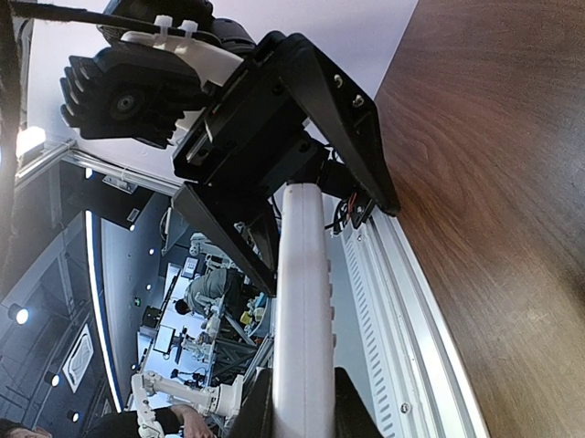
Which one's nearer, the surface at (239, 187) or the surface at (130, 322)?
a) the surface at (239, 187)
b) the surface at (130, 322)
a) the surface at (239, 187)
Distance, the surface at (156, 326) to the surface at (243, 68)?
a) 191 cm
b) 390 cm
b) 390 cm
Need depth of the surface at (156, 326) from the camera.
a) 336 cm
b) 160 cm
a) 336 cm
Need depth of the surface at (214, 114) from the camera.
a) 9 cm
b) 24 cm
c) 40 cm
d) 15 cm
d) 15 cm
